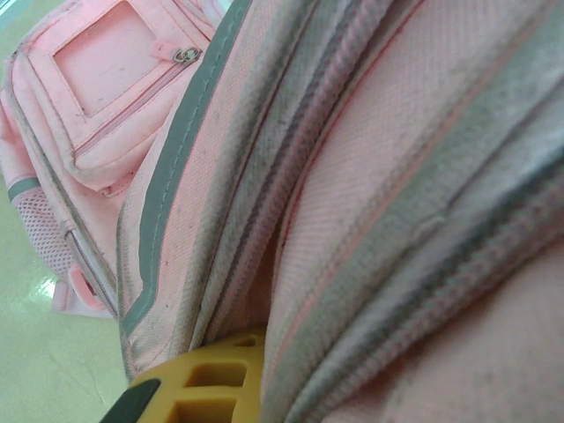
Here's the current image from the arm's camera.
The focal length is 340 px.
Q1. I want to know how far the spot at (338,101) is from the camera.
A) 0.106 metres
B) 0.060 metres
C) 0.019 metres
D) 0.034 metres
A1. B

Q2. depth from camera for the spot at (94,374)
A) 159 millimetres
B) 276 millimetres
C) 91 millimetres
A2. B

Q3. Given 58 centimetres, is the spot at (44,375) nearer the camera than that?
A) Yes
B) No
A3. A

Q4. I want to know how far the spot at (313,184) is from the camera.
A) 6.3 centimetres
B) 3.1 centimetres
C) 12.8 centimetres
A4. A

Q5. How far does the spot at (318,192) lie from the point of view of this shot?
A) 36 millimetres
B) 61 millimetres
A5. B

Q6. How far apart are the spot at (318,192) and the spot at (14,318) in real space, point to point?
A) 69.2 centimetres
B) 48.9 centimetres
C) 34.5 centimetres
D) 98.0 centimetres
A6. C

